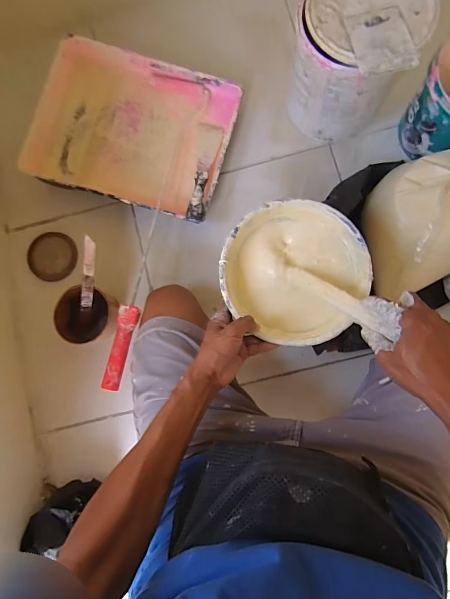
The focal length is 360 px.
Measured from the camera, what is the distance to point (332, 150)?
2.292ft

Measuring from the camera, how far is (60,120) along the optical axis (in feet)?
2.402

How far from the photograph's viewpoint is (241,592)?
0.774 feet

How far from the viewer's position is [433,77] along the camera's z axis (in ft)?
1.779

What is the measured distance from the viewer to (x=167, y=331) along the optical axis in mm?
542

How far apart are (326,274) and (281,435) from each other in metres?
0.227

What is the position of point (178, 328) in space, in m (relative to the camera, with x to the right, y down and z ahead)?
(-0.071, 0.043, 0.547)

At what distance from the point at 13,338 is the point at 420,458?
2.334ft

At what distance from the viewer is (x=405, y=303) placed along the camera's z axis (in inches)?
15.73

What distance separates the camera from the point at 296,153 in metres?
0.700

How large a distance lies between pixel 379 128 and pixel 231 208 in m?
0.319

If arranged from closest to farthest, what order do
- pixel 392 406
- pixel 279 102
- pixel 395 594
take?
pixel 395 594, pixel 392 406, pixel 279 102

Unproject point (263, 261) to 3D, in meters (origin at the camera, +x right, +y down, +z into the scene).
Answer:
(0.055, -0.055, 0.526)

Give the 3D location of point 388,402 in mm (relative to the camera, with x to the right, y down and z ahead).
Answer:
(223, 142, 495)

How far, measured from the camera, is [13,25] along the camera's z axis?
797mm

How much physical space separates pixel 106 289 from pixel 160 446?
40.0 cm

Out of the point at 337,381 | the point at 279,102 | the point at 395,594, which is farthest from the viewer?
the point at 279,102

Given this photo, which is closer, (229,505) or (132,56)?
(229,505)

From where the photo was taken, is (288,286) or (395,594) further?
(288,286)

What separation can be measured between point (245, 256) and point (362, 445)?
11.49 inches

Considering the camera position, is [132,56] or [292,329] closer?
[292,329]

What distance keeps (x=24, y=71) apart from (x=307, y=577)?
1.047 meters

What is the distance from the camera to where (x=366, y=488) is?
323mm
